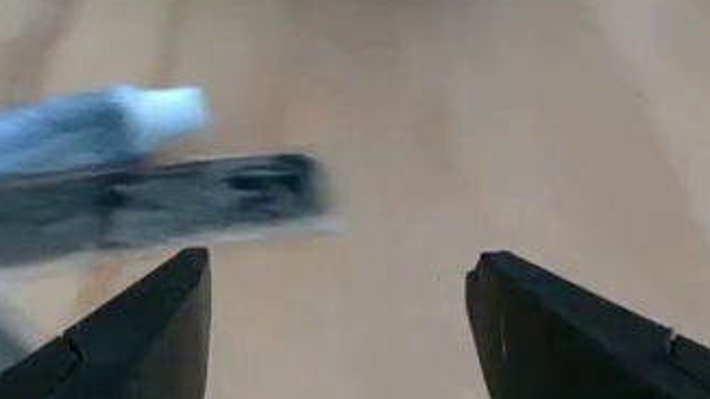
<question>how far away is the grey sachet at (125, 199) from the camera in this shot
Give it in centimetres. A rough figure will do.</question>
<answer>22 centimetres</answer>
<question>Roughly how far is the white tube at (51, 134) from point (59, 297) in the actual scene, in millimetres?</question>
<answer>55 millimetres</answer>
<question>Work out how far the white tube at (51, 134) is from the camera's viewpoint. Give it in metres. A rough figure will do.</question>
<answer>0.22 metres</answer>
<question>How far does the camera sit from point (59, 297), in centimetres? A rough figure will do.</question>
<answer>20 centimetres</answer>
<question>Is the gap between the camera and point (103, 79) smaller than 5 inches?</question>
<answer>No</answer>
